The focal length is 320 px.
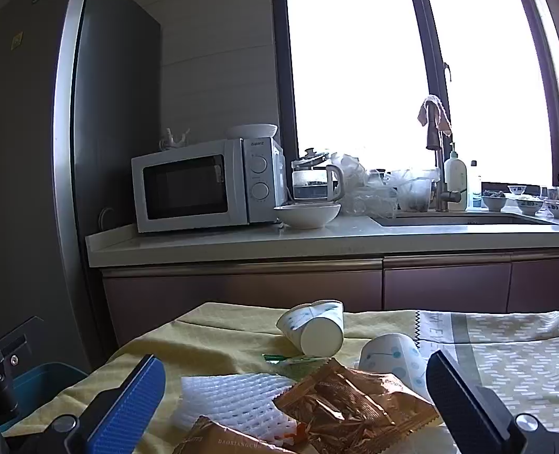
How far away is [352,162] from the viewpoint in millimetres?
1208

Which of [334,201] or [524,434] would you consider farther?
[334,201]

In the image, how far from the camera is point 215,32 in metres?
1.204

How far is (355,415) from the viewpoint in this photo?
17.4cm

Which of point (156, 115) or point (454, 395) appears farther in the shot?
point (156, 115)

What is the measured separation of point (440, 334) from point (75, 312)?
32.48 inches

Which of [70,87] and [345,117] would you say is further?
[345,117]

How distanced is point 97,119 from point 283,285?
29.34 inches

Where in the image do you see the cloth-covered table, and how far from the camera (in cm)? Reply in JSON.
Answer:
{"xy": [554, 376], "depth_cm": 22.2}

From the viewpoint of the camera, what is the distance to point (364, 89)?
128.1cm

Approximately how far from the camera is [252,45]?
1.202 metres

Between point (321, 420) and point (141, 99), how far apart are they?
1245 mm

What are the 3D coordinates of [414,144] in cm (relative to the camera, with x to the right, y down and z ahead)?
(57.6, -37.1, 128.1)

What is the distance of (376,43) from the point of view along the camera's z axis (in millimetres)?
1245

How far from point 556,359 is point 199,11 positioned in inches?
64.14

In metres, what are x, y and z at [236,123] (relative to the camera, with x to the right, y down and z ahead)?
(-0.173, -0.418, 1.250)

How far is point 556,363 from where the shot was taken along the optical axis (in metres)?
0.241

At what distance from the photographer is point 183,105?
1257 millimetres
